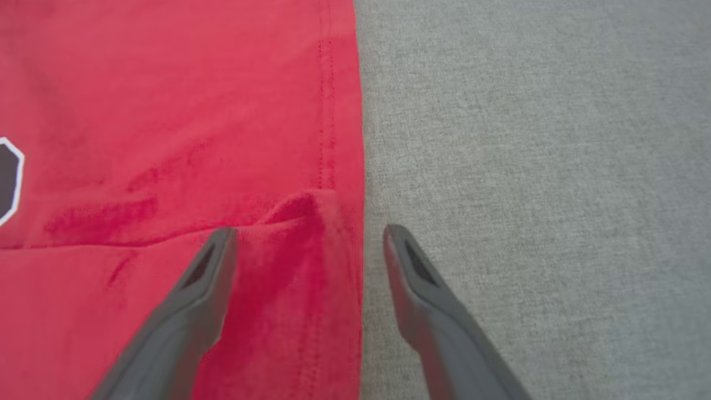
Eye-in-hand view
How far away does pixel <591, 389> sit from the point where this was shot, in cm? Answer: Looking through the camera, pixel <591, 389> is about 11.9 cm away.
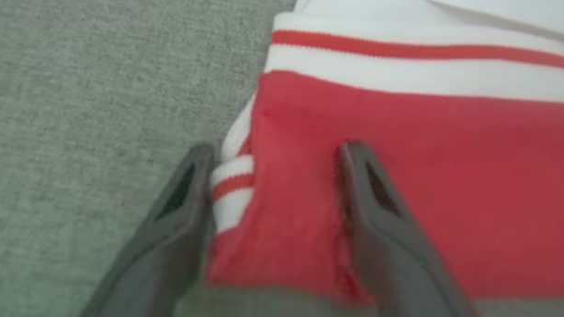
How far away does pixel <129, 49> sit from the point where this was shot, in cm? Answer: Looking through the camera, pixel <129, 49> is about 11.1 cm away.
